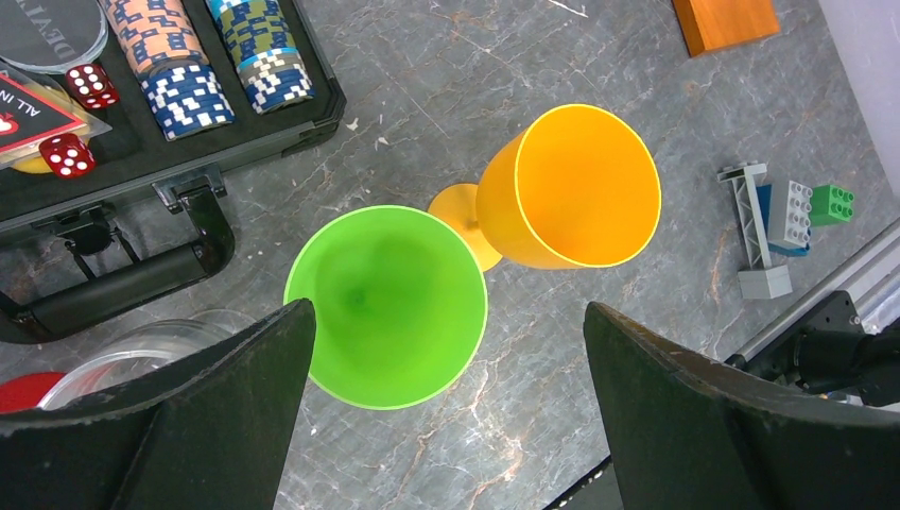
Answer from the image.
Given a maximum fingertip travel of 30cm, is the orange cup at (560, 207) within reach of the gripper? Write 1 for yes and 0 for no.
1

Should the black case at (54, 206) go left or right if it is to be horizontally centred in this photo?
right

If the gripper were moved 8cm forward, would its fingertips pass beyond the green cup at (404, 347)? Write 1 for yes and 0 for no.
1

in this photo, which way does the green cup at (404, 347) have to slide to end up at the black case at (54, 206): right or left?
left

